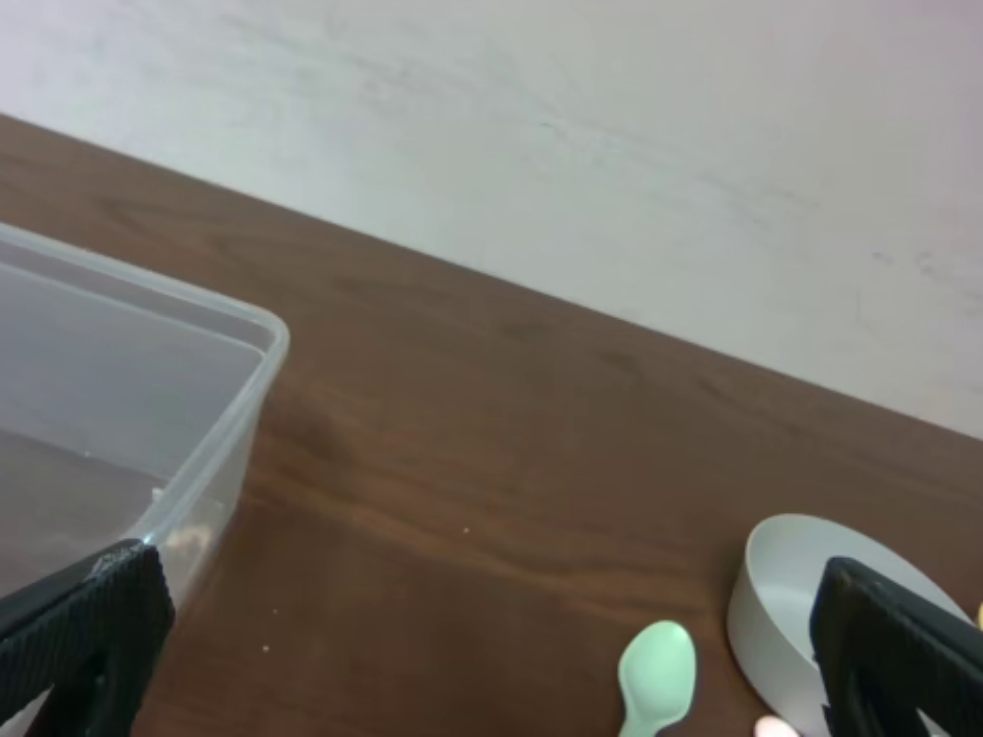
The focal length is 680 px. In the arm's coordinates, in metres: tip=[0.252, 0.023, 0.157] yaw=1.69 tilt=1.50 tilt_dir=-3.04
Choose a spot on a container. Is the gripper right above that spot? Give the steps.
Container: pixel (42, 378)
Spot straight below the gripper: below the picture
Error right in the picture ~ -0.170 m
Error up in the picture ~ 0.182 m
Picture right, in the arm's axes = (cos(yaw), sin(yaw)) = (cos(1.69), sin(1.69)) = (-0.119, 0.993)
Picture up, in the arm's axes = (-sin(yaw), cos(yaw)) = (-0.993, -0.119)
Move = error right * picture right + error up * picture up = -0.170 * (-0.119, 0.993) + 0.182 * (-0.993, -0.119) = (-0.160, -0.190) m
Goal = tip + move = (0.252, 0.023) + (-0.160, -0.190) = (0.092, -0.167) m
Length of the move = sqrt((-0.160)**2 + (-0.190)**2) = 0.248 m
Lined up (within 0.02 m)? 0.248 >= 0.02, so no
